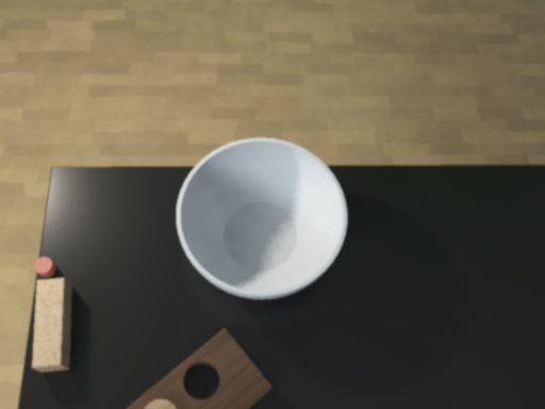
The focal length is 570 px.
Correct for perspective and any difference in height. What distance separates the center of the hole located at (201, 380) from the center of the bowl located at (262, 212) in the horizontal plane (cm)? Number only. 15.5
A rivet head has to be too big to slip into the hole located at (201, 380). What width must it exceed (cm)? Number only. 3.3
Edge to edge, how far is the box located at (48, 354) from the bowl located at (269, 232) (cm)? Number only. 11.7
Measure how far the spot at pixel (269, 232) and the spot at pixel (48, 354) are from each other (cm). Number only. 23.8
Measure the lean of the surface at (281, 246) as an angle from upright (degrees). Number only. 90
